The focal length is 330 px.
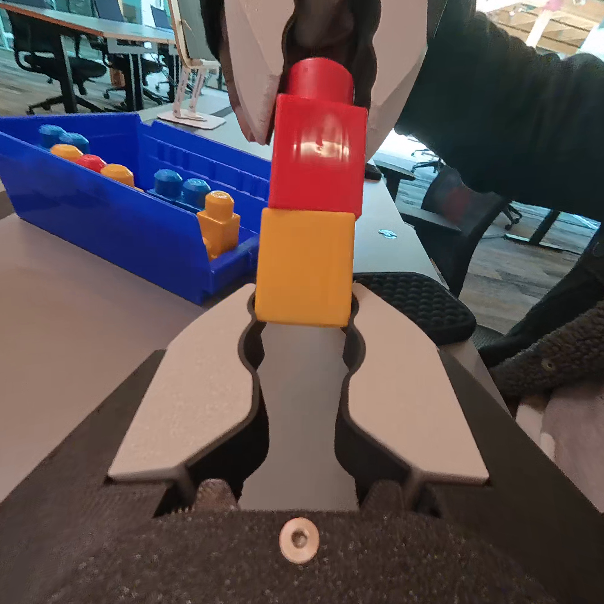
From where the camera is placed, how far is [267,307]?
0.11 meters

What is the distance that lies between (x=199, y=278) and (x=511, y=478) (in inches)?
11.44

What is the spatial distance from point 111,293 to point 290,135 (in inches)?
11.22

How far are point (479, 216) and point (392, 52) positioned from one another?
37.31 inches

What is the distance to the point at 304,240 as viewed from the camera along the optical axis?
109mm

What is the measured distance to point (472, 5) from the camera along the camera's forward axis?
0.24 meters

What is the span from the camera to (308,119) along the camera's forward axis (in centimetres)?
11.1

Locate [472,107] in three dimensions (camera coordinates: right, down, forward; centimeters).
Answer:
(14.2, -16.2, 28.0)

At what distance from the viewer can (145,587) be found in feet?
0.14

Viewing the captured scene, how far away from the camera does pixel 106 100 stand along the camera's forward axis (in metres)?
3.88

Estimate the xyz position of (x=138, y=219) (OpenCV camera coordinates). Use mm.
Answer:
(-149, -73, 302)

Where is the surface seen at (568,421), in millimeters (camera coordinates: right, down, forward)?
(217, 99, 264)

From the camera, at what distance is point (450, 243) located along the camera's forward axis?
998 mm

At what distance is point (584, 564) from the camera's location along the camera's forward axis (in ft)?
0.16

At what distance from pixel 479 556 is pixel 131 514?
55 mm

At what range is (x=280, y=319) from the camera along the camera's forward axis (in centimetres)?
10.7
